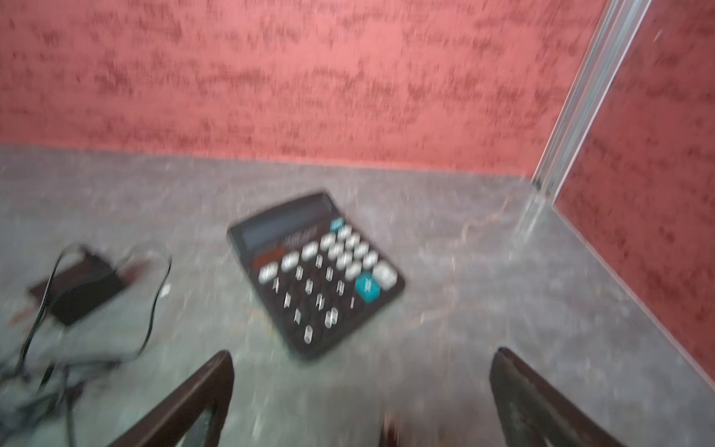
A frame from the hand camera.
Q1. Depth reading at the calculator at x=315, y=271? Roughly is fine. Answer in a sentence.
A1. From where the picture was taken, the calculator at x=315, y=271 is about 0.25 meters away.

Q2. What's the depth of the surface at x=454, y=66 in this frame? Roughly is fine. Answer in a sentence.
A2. Seen from the camera, the surface at x=454, y=66 lies at a depth of 0.39 meters.

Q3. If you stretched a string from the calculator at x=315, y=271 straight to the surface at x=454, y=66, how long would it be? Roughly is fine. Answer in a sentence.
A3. From the calculator at x=315, y=271 to the surface at x=454, y=66 it is 0.35 meters.

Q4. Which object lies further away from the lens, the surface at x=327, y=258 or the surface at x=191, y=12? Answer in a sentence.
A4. Of the surface at x=327, y=258 and the surface at x=191, y=12, the one with the larger depth is the surface at x=191, y=12.

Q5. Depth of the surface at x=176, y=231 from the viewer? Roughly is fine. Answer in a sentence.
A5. The surface at x=176, y=231 has a depth from the camera of 0.33 meters.

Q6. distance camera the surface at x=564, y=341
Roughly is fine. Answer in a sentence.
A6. The range from the camera to the surface at x=564, y=341 is 0.22 meters.

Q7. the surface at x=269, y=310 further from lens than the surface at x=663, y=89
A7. No.

